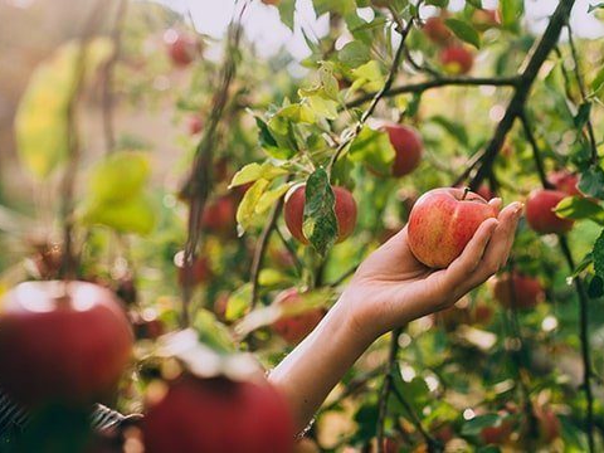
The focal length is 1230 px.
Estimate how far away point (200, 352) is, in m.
0.603
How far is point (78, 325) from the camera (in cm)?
62.7
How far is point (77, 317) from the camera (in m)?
0.629
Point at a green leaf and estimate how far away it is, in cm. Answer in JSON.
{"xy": [52, 106], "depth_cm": 63.5}
